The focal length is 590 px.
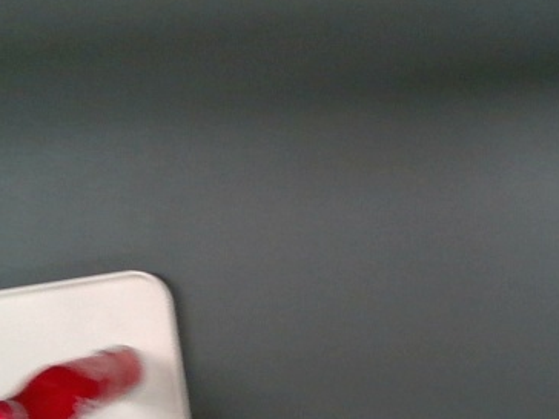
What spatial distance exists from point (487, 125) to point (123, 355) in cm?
39.3

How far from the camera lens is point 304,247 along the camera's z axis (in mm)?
559

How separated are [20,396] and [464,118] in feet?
1.41

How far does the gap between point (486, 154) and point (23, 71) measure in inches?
17.76

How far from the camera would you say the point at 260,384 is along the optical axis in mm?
560

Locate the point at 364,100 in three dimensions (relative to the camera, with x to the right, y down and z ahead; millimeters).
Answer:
(81, -101, 558)

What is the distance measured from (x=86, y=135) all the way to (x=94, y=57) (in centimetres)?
7.6

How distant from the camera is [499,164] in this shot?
20.87 inches

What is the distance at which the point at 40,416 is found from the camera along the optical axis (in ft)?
1.40

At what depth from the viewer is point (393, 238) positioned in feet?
1.78

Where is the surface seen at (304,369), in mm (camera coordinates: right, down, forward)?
(24, 152, 553)

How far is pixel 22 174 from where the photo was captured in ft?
2.01

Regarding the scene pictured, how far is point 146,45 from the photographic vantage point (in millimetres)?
602

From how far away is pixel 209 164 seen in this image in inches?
22.91

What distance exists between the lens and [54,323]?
58.6 centimetres

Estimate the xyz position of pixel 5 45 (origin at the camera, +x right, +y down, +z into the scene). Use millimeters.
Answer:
(-264, -158, 622)

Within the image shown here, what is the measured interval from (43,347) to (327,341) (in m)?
0.27

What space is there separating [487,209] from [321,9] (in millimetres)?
243
